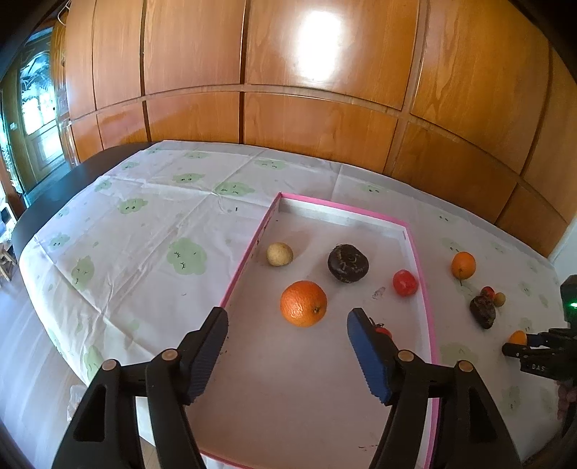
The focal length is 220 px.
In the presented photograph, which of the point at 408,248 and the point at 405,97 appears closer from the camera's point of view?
the point at 408,248

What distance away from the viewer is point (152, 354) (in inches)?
6.22

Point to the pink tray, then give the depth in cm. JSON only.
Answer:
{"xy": [245, 267], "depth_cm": 21.4}

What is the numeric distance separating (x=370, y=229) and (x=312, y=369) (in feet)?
0.694

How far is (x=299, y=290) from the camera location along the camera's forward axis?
180 mm

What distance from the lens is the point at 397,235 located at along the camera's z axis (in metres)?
0.293

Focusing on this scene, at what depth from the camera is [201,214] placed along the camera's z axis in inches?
11.98

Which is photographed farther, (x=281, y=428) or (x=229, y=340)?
(x=229, y=340)

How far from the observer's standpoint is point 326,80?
0.378 m

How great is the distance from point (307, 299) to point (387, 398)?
117 mm

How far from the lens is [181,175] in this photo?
390 millimetres

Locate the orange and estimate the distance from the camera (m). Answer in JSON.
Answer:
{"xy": [304, 304], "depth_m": 0.172}

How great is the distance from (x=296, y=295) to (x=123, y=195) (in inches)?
15.65

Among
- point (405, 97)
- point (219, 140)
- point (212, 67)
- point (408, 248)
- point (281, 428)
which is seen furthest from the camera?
point (219, 140)

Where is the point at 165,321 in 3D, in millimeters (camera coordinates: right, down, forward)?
(-119, 69, 185)

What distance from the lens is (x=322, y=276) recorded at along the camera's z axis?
0.239 metres

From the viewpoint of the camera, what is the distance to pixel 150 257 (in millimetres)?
242

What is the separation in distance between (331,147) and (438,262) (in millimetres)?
359

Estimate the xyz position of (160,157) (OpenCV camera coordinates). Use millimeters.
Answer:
(-327, -241, 468)
